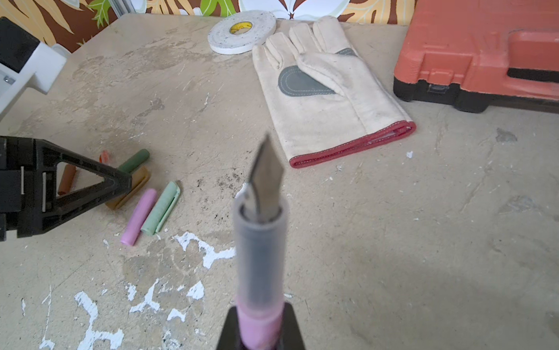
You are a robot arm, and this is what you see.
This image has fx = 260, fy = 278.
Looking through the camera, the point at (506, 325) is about 18.9 centimetres away.
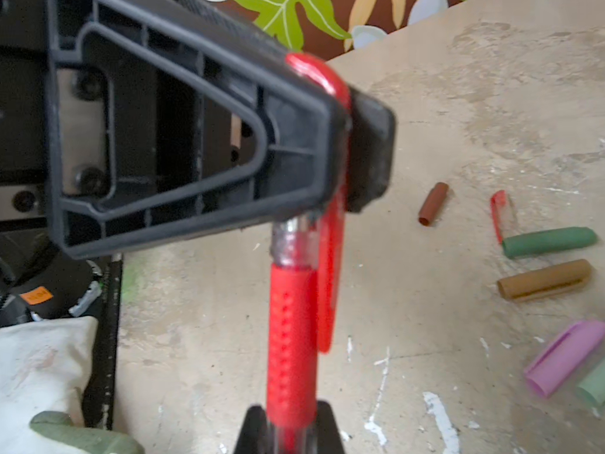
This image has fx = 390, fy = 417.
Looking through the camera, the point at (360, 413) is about 26.3 centimetres away.
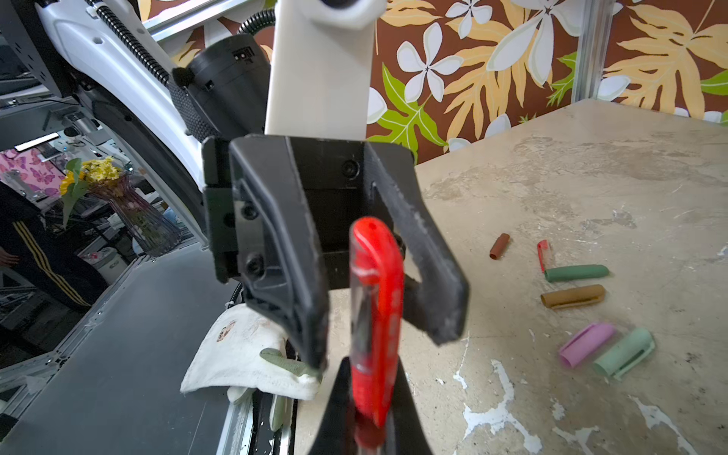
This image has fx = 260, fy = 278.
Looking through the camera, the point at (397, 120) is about 61.5 centimetres away.
